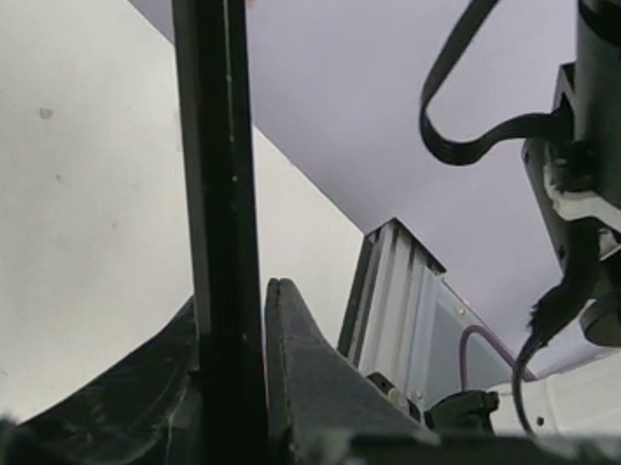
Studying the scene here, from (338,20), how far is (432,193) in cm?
21.8

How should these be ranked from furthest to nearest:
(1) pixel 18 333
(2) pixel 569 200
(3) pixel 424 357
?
(3) pixel 424 357, (1) pixel 18 333, (2) pixel 569 200

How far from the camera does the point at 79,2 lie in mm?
635

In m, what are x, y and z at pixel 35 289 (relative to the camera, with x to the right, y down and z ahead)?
(-0.177, 0.036, 0.481)

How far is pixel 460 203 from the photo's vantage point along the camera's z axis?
2.690 ft

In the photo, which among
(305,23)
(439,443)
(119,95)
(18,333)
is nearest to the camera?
(439,443)

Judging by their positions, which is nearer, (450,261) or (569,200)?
(569,200)

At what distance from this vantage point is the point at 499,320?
91.5 cm

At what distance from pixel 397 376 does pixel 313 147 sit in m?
0.255

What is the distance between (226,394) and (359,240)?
706 mm

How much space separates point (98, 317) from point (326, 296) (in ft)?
0.830

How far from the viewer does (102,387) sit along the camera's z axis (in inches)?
3.43

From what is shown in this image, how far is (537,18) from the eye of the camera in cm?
67.5

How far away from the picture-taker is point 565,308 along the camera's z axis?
225 millimetres

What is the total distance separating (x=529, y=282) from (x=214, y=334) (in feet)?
2.706

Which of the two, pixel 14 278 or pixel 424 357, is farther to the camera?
pixel 424 357

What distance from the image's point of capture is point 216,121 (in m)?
0.075

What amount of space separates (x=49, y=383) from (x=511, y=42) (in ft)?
1.625

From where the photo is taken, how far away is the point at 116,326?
515 mm

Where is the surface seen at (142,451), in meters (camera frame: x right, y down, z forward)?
(-0.014, 0.018, 0.063)

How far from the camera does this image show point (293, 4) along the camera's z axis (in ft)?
2.341

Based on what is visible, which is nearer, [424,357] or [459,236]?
[424,357]

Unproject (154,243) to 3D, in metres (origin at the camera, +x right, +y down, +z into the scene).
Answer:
(-0.120, 0.008, 0.577)
